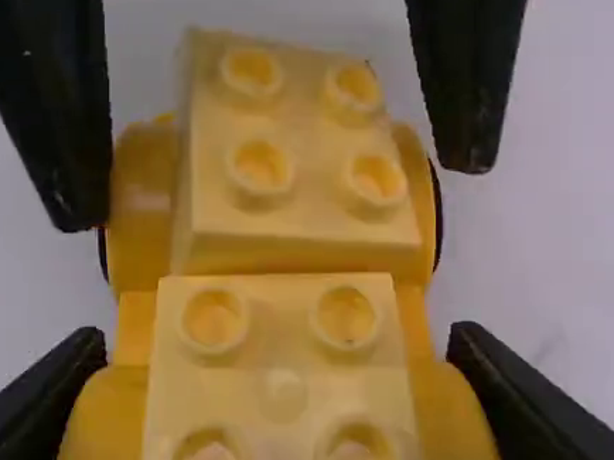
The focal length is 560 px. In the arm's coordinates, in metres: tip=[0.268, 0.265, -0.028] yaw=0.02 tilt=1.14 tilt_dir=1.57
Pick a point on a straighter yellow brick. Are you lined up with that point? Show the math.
Straighter yellow brick: at (280, 375)
Spot straight below the gripper: (283, 357)
Error right in the picture ≈ -0.002 m
Error up in the picture ≈ -0.011 m
Picture right, in the arm's axes = (cos(yaw), sin(yaw)) = (cos(0.02), sin(0.02)) = (1.000, 0.020)
Picture up, in the arm's axes = (-sin(yaw), cos(yaw)) = (-0.020, 1.000)
Move = error right × picture right + error up × picture up = -0.002 × (1.000, 0.020) + (-0.011) × (-0.020, 1.000) = (-0.002, -0.011) m
New position = tip + move = (0.268, 0.265) + (-0.002, -0.011) = (0.266, 0.254) m
Distance to move = √((-0.002)² + (-0.011)²) = 0.011 m
Lined up (within 0.02 m)? 0.011 < 0.02, so yes
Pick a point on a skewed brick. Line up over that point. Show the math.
Skewed brick: at (292, 149)
Spot straight below the gripper: (283, 357)
Error right in the picture ≈ -0.001 m
Error up in the picture ≈ 0.018 m
Picture right, in the arm's axes = (cos(yaw), sin(yaw)) = (cos(0.02), sin(0.02)) = (1.000, 0.020)
Picture up, in the arm's axes = (-sin(yaw), cos(yaw)) = (-0.020, 1.000)
Move = error right × picture right + error up × picture up = -0.001 × (1.000, 0.020) + 0.018 × (-0.020, 1.000) = (-0.001, 0.018) m
New position = tip + move = (0.268, 0.265) + (-0.001, 0.018) = (0.267, 0.283) m
Distance to move = √((-0.001)² + 0.018²) = 0.018 m
Lined up before moving (within 0.02 m)? 0.018 < 0.02, so yes
